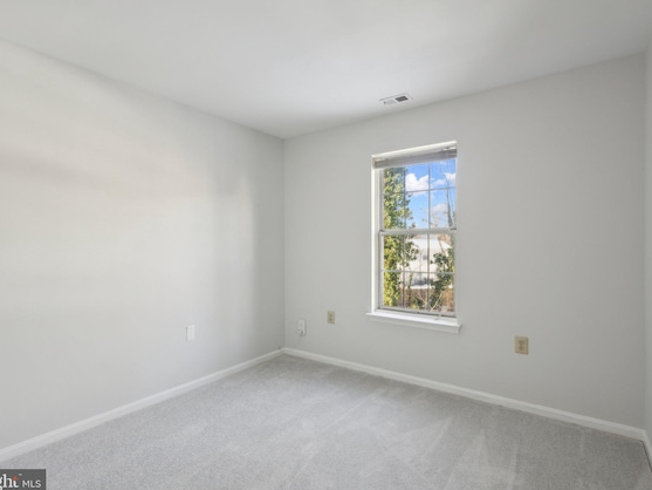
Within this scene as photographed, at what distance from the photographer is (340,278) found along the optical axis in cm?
337

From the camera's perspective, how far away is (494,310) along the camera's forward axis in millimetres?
2519

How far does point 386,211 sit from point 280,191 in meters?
1.18

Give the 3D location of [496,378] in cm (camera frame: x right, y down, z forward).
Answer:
(122, 94, 251)

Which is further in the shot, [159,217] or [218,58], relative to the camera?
[159,217]

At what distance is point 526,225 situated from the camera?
2.39 metres

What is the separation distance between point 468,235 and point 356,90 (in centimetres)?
134

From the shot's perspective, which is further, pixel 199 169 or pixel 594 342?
pixel 199 169

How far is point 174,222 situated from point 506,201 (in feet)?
8.05

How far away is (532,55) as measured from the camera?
2068 mm

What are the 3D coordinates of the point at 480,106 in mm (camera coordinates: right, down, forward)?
(1125, -1008, 2567)

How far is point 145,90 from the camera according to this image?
104 inches

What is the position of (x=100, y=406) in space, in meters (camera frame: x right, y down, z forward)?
(-1.46, 1.04, 2.38)

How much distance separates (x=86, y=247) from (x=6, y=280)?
0.42 m

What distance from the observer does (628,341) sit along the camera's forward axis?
2.05m

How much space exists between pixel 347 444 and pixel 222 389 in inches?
48.6

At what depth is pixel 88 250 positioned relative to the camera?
7.64ft

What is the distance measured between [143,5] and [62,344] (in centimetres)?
193

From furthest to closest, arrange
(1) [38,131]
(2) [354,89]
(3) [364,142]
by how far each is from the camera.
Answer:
(3) [364,142]
(2) [354,89]
(1) [38,131]

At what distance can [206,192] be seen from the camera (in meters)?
3.04

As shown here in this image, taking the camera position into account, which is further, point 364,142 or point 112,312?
point 364,142

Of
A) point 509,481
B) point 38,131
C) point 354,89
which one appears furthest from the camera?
point 354,89

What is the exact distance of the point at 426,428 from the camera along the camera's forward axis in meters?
2.18
